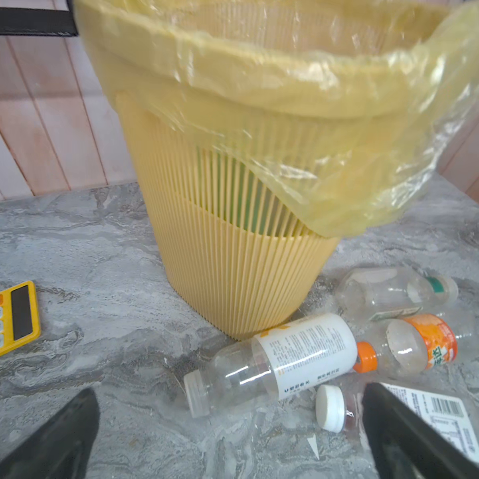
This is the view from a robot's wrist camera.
**Question:** How wide does the bottle at x=378, y=293 measure? Give it in centimeters.
**Answer:** approx. 6.3 cm

**Question:** How far does the bottle at x=378, y=293 lie from the point of view of this shot? Give it in centimeters.
**Answer:** approx. 32.8 cm

